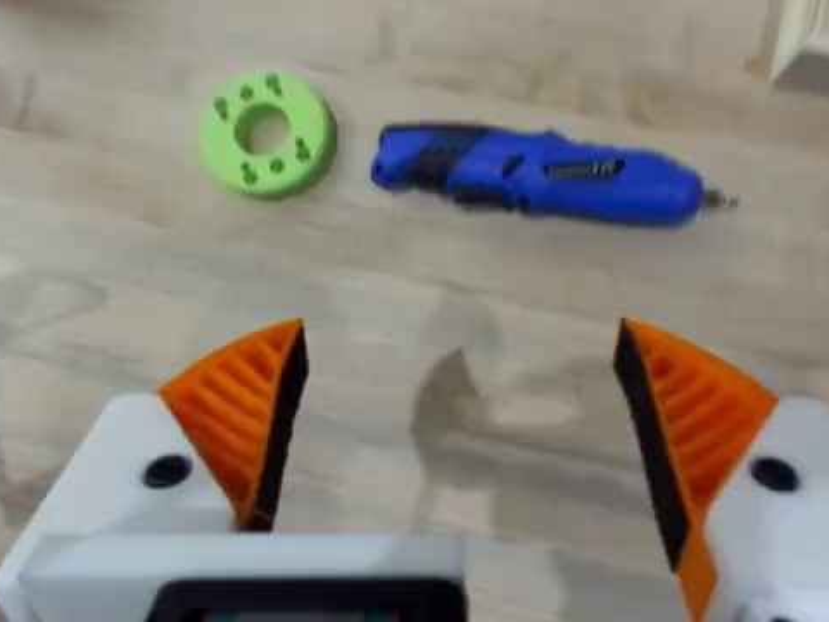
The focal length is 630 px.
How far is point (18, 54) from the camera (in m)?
0.471
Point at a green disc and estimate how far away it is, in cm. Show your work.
Position in the image: (272, 173)
Edges: (201, 135), (334, 135)
Size in pixels = 334 − 201 = 133 px
Physical size ≈ 9.0 cm
Depth = focal length × physical size / size in pixels = 630 × 9.0 / 133 = 42.6 cm
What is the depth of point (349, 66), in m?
0.445
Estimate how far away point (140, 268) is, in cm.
43.9
